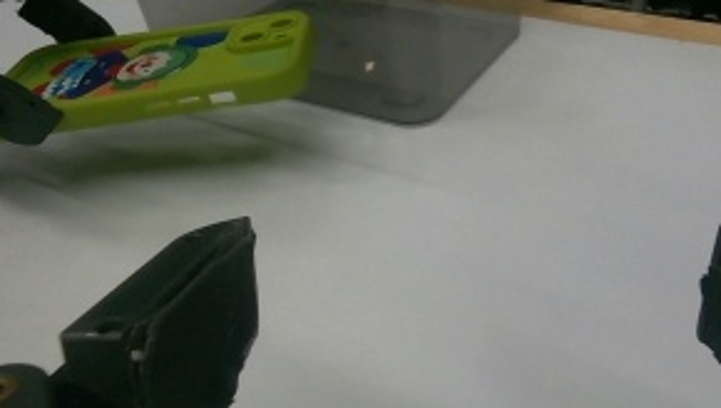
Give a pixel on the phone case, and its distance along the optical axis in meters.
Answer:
[165, 70], 0.265 meters

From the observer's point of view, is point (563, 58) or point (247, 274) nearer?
point (247, 274)

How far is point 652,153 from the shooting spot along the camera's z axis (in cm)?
26.7

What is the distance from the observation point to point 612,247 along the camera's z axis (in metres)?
0.219

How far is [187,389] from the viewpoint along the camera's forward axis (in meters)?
0.071

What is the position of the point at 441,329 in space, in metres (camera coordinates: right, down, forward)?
(0.030, 0.047, 0.199)

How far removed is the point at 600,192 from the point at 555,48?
6.54 inches

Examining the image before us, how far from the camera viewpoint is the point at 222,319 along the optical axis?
8.0 cm

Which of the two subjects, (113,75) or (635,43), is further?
(635,43)

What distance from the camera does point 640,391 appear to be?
6.59 inches

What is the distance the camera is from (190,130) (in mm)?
336

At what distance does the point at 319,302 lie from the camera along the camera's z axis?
0.217 m

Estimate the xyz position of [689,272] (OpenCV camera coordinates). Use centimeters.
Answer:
(13.3, 2.8, 20.3)

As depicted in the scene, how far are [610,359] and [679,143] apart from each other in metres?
0.151

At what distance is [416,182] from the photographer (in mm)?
270

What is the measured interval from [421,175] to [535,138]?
0.070 meters

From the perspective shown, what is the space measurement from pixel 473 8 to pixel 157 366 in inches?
11.47

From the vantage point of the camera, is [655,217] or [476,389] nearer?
[476,389]
